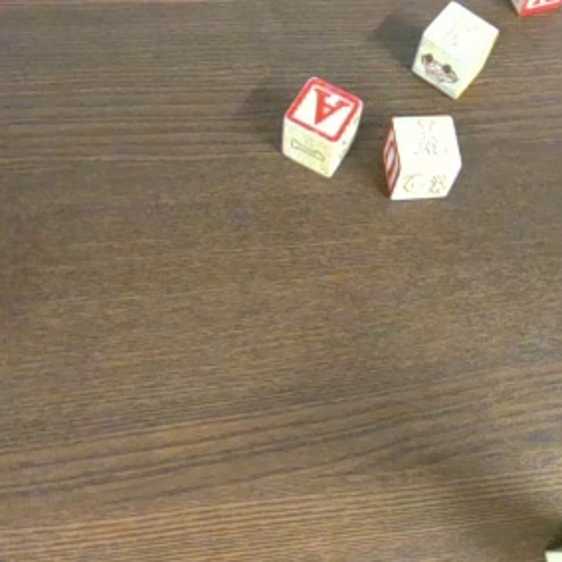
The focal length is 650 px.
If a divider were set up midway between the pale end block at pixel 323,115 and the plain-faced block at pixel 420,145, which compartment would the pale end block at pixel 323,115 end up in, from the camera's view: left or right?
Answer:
left
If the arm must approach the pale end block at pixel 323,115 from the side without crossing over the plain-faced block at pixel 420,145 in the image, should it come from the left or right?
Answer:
left
